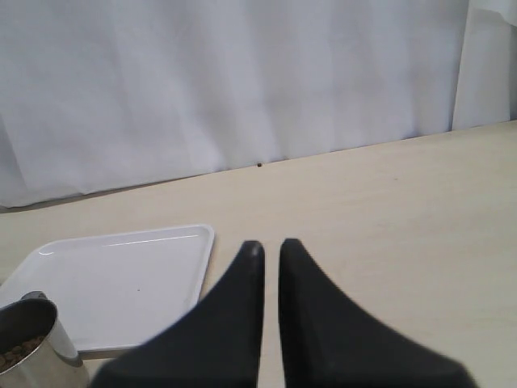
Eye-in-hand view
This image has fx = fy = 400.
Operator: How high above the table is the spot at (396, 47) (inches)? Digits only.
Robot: 6.3
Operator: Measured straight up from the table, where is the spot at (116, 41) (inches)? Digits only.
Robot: 9.5
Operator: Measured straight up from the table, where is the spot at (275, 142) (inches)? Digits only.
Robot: 1.5
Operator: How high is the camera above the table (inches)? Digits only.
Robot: 11.5
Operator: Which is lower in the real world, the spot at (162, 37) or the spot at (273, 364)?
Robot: spot at (273, 364)
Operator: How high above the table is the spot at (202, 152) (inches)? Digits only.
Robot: 1.7
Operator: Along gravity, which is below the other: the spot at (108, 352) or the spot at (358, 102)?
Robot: spot at (108, 352)
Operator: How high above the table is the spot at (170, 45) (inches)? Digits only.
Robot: 8.8
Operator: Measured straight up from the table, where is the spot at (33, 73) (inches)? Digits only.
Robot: 8.6
